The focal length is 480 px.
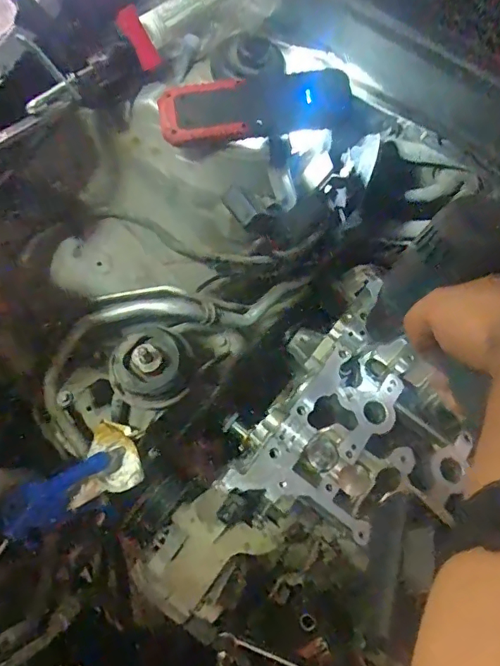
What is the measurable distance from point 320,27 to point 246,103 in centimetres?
11.3

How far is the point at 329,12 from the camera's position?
45.8 centimetres

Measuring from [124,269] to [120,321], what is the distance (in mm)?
66

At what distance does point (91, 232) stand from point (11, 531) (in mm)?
339

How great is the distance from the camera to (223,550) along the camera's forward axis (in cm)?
57.5

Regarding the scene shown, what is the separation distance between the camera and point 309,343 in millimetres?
714

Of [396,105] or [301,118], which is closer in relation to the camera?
[301,118]

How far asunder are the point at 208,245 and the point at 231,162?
0.420ft

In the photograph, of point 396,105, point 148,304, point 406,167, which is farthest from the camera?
point 406,167

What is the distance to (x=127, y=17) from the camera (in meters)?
0.453

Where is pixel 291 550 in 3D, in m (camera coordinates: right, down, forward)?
(0.054, 0.282, 0.619)

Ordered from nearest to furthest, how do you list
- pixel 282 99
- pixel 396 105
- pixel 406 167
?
pixel 282 99 → pixel 396 105 → pixel 406 167

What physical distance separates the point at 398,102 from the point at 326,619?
61.1cm

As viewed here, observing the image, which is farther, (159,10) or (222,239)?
(222,239)

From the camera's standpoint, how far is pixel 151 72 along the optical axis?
1.559 feet

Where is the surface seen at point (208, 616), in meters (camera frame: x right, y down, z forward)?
(-0.047, 0.326, 0.550)

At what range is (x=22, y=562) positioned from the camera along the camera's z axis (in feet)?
1.855

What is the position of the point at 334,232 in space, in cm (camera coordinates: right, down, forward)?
(11.4, -13.4, 64.0)

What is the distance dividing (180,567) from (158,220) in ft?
1.363

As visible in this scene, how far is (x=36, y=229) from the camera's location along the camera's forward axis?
20.85 inches

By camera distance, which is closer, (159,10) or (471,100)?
(159,10)

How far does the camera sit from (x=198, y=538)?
22.45 inches

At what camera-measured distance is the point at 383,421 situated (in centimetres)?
49.6
